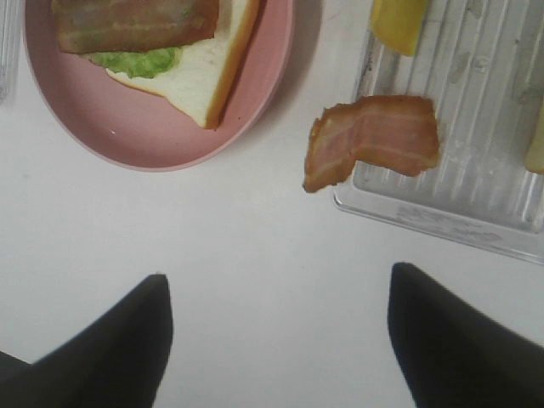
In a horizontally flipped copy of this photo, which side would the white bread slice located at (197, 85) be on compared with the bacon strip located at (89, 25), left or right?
left

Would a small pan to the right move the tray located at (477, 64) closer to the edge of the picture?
no

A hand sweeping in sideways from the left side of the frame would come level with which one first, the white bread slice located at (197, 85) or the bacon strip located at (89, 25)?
the bacon strip

